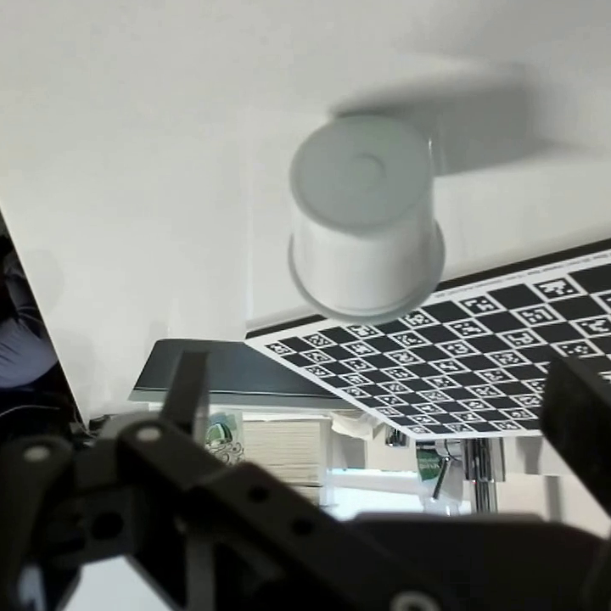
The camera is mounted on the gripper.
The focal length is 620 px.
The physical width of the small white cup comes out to 38mm.
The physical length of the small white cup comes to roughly 62mm.
